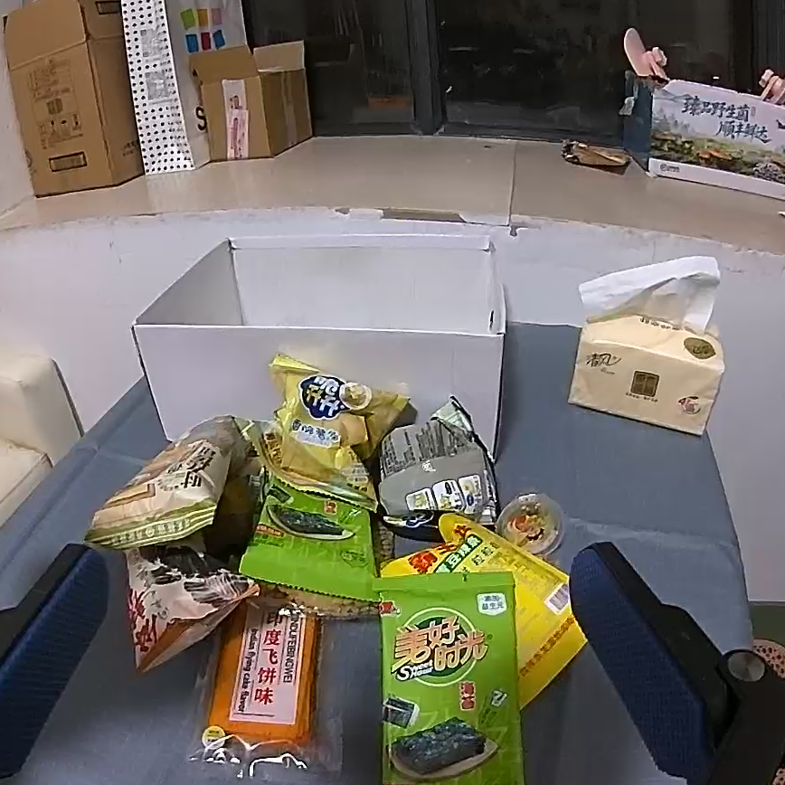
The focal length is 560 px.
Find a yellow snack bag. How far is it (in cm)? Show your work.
Position in the image: (335, 422)
Endpoints: (307, 489), (340, 378)
Apparent size = √((340 − 307)² + (489 − 378)²) = 116 px
Actual size ≈ 7.7 cm
Distance from the camera = focal length × actual size / apparent size = 560 × 7.7 / 116 = 37.2 cm
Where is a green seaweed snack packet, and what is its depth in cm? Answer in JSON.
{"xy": [451, 700], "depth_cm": 24.0}
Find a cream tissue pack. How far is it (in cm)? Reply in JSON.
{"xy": [647, 362], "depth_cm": 40.9}
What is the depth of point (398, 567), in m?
0.31
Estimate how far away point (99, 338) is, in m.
0.84
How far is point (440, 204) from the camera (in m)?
0.59
